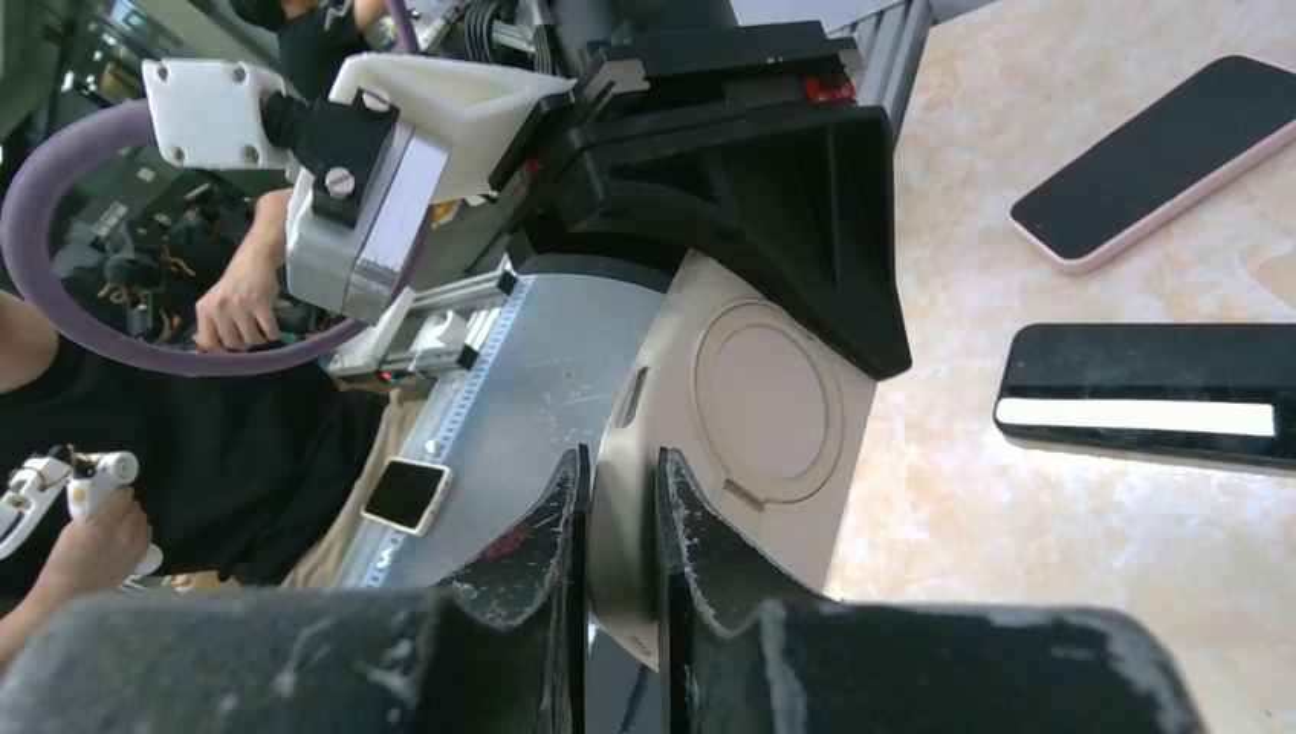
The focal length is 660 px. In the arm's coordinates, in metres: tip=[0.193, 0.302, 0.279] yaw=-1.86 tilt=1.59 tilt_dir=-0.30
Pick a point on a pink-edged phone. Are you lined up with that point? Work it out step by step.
Pink-edged phone: at (1217, 126)
Where the gripper would land if it went straight down: (630, 462)
Gap right in the picture ≈ 0.222 m
Gap up in the picture ≈ 0.267 m
Picture right, in the arm's axes = (cos(yaw), sin(yaw)) = (cos(-1.86), sin(-1.86)) = (-0.285, -0.958)
Picture up, in the arm's axes = (-sin(yaw), cos(yaw)) = (0.958, -0.285)
Move = gap right · picture right + gap up · picture up = 0.222 · (-0.285, -0.958) + 0.267 · (0.958, -0.285) = (0.193, -0.289) m
New position = tip + move = (0.193, 0.302) + (0.193, -0.289) = (0.386, 0.013) m
Length of the move = √(0.193² + (-0.289)²) = 0.348 m
Lined up (within 0.02 m)? 0.348 ≥ 0.02, so no
